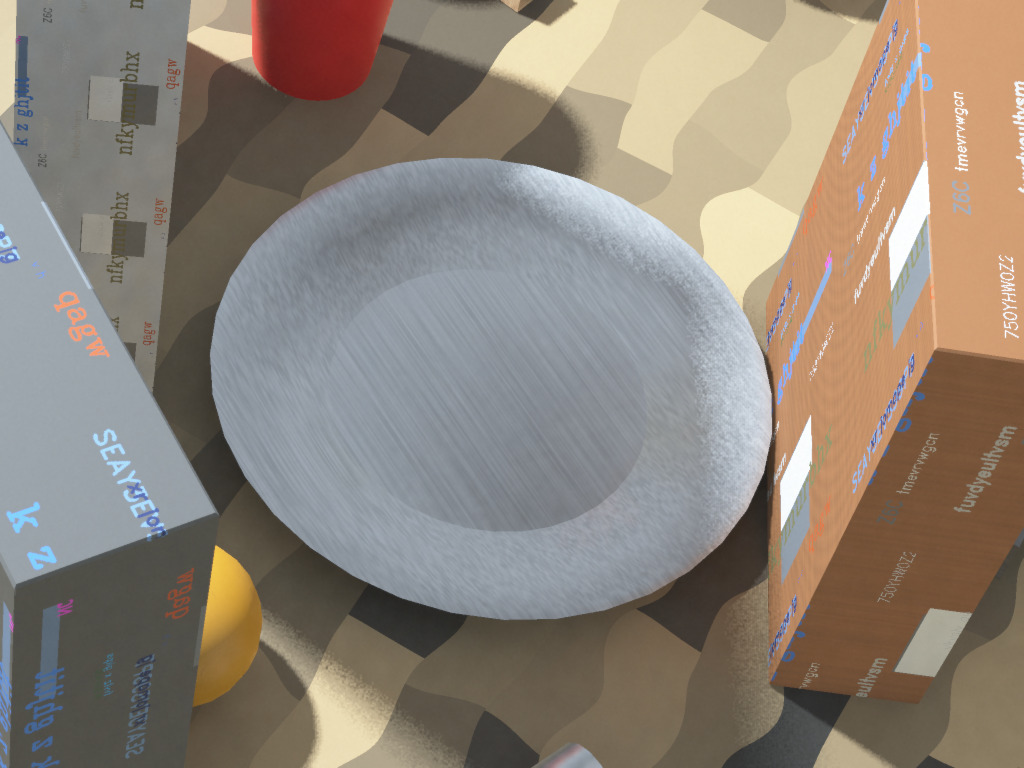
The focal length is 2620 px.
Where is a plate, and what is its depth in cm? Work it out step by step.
Position in the image: (491, 388)
Edges: (218, 309), (764, 468)
Apparent span = √((764 − 218)² + (468 − 309)²) = 569 px
True span ≈ 21.8 cm
Distance from the camera = focal length × true span / apparent span = 2620 × 21.8 / 569 = 100.4 cm
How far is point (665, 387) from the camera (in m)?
1.032
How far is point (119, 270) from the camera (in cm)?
91.6
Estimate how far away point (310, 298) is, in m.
1.025
